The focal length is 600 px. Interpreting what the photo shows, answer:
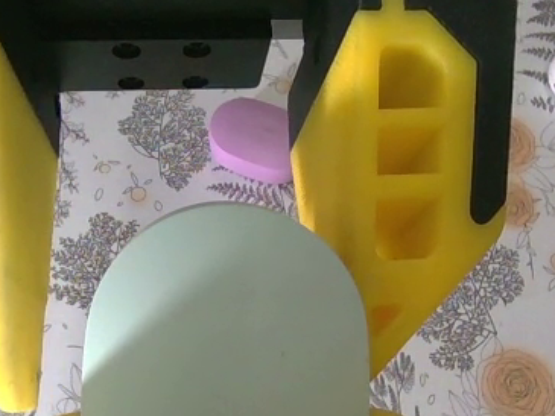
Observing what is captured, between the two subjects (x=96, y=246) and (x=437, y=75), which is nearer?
(x=437, y=75)

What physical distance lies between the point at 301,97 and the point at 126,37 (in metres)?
0.039

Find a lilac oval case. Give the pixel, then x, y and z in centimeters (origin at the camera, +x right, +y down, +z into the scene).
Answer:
(254, 138), at (-1.3, -3.8, 33.3)

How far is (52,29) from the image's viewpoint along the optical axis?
119mm

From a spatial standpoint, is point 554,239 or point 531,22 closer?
point 554,239

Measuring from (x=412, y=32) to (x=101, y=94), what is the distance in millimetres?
299

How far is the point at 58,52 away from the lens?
0.404 feet

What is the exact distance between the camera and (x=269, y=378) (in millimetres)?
79

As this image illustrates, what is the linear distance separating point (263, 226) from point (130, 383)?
1.09 inches

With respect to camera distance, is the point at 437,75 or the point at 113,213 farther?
the point at 113,213

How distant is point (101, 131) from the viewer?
13.78 inches

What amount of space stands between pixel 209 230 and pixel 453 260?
1.64 inches

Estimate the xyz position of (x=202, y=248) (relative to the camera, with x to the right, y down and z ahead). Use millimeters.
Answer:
(-10, 5, 80)

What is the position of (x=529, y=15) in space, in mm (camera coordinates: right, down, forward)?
(170, -130, 424)

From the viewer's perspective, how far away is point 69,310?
0.305 meters

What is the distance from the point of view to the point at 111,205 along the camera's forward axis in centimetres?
33.2

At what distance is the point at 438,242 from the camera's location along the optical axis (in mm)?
97

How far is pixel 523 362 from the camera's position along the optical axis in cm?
32.7
